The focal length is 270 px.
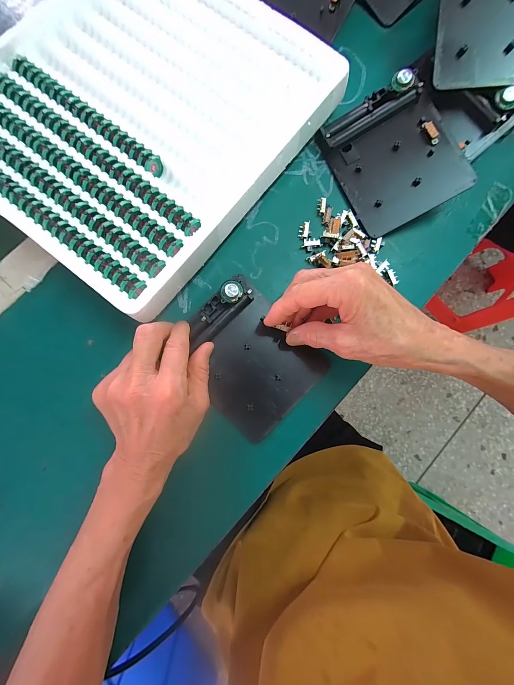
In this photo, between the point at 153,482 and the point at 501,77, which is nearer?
the point at 153,482

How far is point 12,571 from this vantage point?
24.4 cm

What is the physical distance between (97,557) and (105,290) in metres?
0.203

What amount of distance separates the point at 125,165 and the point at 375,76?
294mm

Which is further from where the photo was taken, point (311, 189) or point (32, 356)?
point (311, 189)

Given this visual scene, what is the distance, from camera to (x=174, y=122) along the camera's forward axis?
270mm

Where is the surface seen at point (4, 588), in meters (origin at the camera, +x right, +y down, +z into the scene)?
(-0.228, 0.222, 0.241)

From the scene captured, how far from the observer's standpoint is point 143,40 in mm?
280

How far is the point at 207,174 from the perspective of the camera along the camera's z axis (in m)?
0.266

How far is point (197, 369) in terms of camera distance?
0.780 ft

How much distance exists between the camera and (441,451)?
104.1 centimetres

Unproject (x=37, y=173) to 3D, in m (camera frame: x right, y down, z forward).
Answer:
(-0.200, -0.154, 0.244)

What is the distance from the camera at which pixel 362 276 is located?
17.9cm

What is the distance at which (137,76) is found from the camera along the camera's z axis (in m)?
0.276

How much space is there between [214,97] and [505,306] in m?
0.941

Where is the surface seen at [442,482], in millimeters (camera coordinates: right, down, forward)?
(708, 535, 1023)

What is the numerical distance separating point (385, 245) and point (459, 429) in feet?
3.647

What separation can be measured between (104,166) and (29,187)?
0.228 feet

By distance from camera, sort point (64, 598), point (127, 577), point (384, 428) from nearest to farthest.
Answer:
point (64, 598), point (127, 577), point (384, 428)

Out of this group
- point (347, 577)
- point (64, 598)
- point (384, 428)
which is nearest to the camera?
point (64, 598)

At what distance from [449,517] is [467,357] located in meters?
0.692

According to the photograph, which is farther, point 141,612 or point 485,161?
point 485,161

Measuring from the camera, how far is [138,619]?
0.775ft
